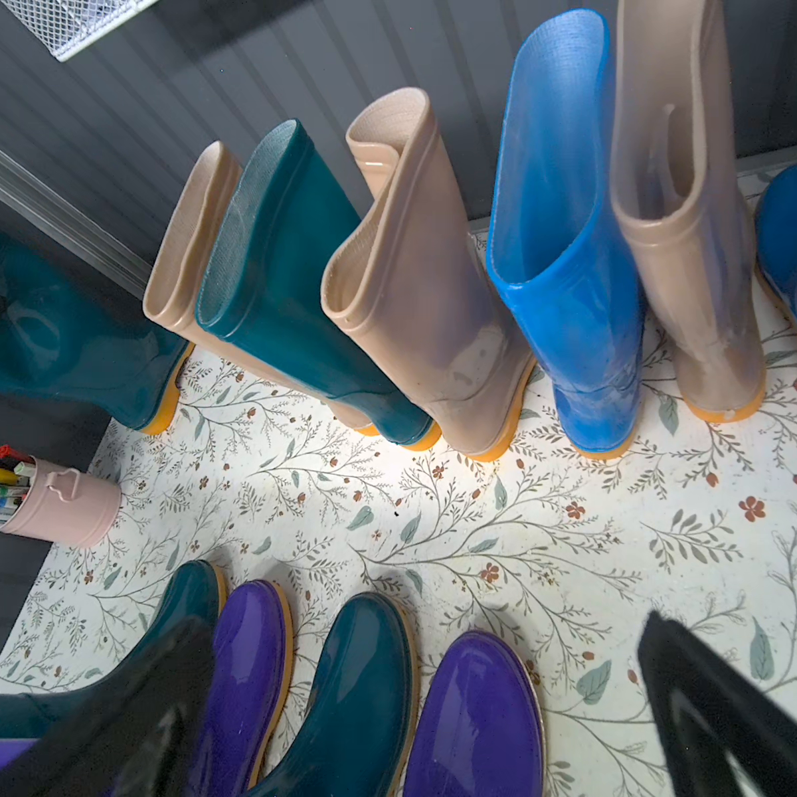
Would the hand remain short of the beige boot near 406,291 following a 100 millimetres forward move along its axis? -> Yes.
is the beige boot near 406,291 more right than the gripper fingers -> No.
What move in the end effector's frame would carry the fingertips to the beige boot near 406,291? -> Left 17 millimetres, then up 23 millimetres, then forward 183 millimetres.
